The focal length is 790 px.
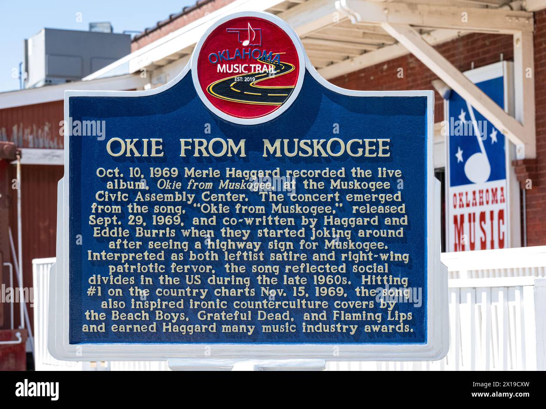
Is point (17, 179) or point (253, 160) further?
point (17, 179)

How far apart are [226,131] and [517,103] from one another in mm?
6210

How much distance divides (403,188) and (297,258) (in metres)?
0.70

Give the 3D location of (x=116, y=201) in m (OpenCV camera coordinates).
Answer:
(-0.85, -0.02, 4.26)

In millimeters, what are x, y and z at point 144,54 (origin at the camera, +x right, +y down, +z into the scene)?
(-2055, -2409, 12608)

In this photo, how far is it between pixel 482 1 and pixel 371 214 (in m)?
6.22

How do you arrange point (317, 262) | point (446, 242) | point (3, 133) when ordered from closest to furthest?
point (317, 262)
point (446, 242)
point (3, 133)

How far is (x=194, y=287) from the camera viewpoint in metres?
4.21

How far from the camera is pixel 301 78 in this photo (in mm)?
4301

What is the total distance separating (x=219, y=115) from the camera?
430 cm

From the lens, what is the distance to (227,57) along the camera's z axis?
4324mm

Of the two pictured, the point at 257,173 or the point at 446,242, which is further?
the point at 446,242

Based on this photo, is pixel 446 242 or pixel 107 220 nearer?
pixel 107 220

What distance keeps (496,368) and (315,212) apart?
1772mm

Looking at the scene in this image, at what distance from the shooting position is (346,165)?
4.29m

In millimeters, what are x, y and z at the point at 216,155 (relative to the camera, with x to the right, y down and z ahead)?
(-311, -270, 4289)

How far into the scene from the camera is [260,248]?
4.23 m

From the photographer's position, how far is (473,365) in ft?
17.2

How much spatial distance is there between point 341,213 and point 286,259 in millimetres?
388

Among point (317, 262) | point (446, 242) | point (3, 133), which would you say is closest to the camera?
point (317, 262)

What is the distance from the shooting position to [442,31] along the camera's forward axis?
35.2 feet

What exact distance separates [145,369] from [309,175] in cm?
430

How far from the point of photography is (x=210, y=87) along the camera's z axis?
433 cm
